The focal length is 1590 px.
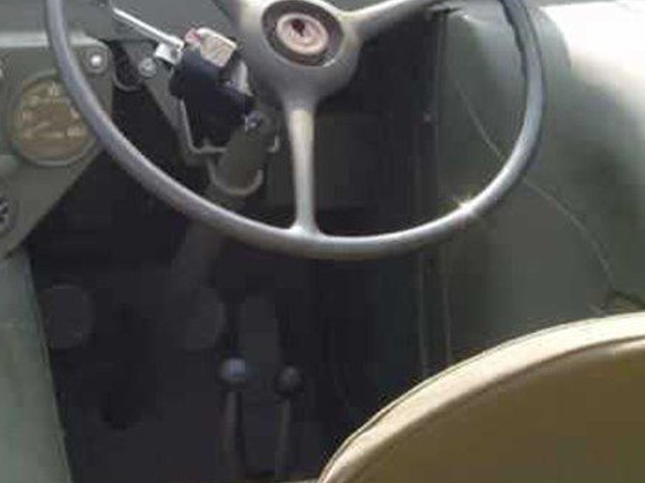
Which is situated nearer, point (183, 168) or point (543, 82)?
point (543, 82)

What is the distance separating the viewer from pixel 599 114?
2303mm

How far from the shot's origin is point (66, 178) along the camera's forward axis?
2.35 metres

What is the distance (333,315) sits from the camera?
3059 millimetres

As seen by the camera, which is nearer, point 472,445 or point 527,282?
point 472,445

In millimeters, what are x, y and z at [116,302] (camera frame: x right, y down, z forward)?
(-387, 115, 2970)

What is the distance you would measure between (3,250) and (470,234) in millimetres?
741

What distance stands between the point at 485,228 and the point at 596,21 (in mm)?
360

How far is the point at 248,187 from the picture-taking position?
7.37 feet

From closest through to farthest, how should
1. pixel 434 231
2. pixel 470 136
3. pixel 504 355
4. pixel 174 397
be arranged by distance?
pixel 504 355 → pixel 434 231 → pixel 470 136 → pixel 174 397

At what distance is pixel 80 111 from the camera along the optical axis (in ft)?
6.63

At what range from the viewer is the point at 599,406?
4.42 ft

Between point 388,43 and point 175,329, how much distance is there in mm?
655

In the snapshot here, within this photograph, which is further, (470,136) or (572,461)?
(470,136)

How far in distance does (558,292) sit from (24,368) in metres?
0.78

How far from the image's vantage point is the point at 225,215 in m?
1.99

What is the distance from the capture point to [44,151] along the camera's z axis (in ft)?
7.67

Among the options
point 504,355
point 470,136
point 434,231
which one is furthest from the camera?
point 470,136

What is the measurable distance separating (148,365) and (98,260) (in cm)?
22

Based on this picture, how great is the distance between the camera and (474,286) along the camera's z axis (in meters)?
2.56

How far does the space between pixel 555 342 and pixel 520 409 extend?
7cm

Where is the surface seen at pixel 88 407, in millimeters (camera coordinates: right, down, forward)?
(-439, 312, 2971)

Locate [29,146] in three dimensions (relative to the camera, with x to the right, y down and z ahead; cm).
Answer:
(-43, -14, 233)
